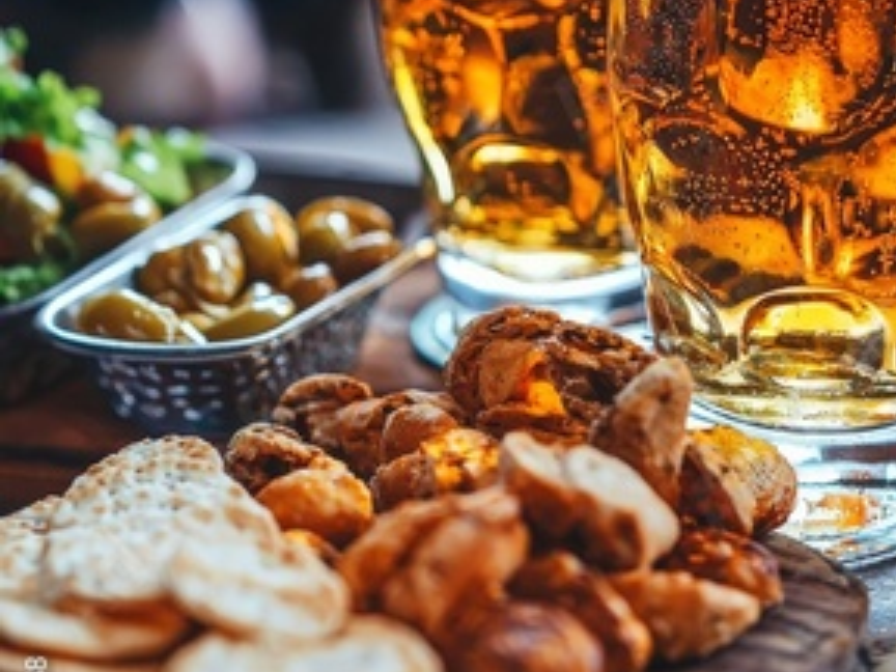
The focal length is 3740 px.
How far back from the lens is the fried snack ball at pixel (539, 365)?
roughly 79.4 cm

How far back from the lens is the green olive at pixel (132, 318)?
roughly 90.0 cm

How far back from the lens is the small metal bowl at pixel (216, 365)?
roughly 86.7 cm

How far back from the lens is pixel (222, 259)?
roughly 93.8 cm

How far back from the lens is pixel (872, 434)?
roughly 82.1 cm

How far back from the lens is pixel (222, 390)?
roughly 87.1 cm

What's the range from the camera to pixel (514, 166)?
roughly 93.8 cm

